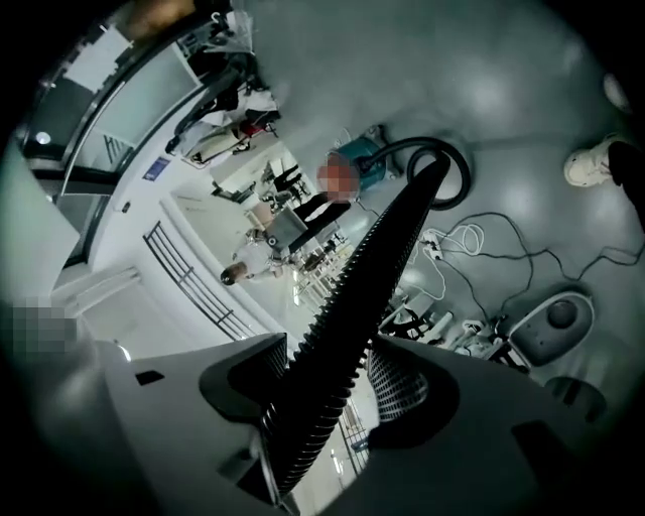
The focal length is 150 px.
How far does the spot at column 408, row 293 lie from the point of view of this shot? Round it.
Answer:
7 feet
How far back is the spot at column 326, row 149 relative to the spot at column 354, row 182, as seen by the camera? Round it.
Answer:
2 feet
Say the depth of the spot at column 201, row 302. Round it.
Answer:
10 feet
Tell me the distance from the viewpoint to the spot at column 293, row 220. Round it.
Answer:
4 feet
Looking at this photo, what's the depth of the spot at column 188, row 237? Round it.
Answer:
8 feet
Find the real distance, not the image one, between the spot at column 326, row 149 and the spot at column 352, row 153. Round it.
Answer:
3 feet
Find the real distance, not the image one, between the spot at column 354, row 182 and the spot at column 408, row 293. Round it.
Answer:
7 feet
